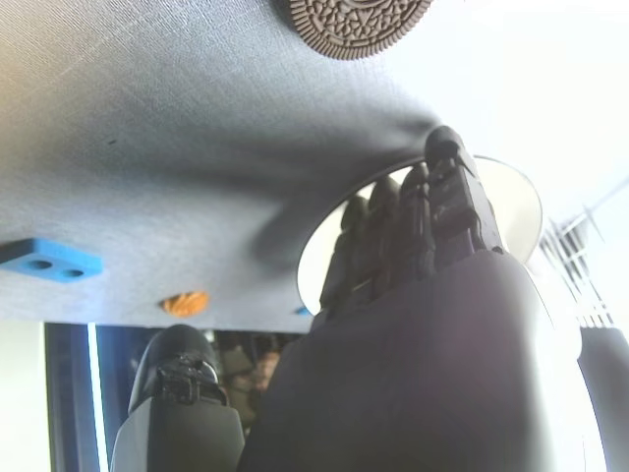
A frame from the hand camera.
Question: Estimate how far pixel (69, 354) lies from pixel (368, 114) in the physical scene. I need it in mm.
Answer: About 575 millimeters

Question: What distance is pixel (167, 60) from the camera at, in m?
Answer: About 0.095 meters

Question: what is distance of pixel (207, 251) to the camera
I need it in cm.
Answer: About 22.9 centimeters

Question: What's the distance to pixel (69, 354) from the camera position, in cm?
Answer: About 47.9 centimeters

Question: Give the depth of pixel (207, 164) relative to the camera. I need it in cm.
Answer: About 14.3 centimeters

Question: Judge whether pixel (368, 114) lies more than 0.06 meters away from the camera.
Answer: Yes

